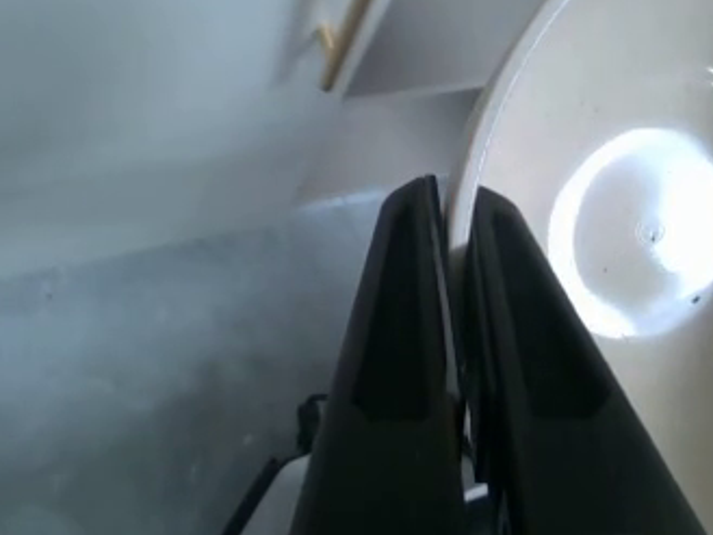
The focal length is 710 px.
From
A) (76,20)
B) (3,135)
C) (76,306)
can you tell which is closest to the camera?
(76,20)

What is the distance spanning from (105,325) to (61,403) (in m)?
0.101

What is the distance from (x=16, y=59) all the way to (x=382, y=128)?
537mm

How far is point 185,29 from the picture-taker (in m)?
0.352

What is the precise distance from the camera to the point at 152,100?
42.7 cm

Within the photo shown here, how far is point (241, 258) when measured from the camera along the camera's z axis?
934 millimetres

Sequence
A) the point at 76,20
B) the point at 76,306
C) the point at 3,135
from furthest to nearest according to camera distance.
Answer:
the point at 76,306 > the point at 3,135 > the point at 76,20

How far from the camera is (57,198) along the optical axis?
56.9 cm

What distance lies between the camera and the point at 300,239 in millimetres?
959

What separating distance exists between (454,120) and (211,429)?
49.1 centimetres

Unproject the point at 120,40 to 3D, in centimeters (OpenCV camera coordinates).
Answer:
(-11.5, -11.2, 34.8)

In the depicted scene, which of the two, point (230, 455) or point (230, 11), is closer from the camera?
point (230, 11)

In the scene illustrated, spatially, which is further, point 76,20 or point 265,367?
point 265,367

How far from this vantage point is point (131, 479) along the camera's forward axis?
867mm

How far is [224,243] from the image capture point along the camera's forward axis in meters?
0.932

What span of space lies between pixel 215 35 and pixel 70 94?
0.092 m

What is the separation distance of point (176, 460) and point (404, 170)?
1.481 ft

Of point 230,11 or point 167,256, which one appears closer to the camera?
point 230,11

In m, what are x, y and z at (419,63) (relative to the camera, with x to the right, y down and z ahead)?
(0.051, -0.164, 0.560)

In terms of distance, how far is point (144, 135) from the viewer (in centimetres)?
48.0

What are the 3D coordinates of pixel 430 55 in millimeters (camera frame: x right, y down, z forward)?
(60, -172, 565)

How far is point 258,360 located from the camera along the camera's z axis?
92.9 centimetres

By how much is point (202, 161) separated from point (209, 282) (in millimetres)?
381
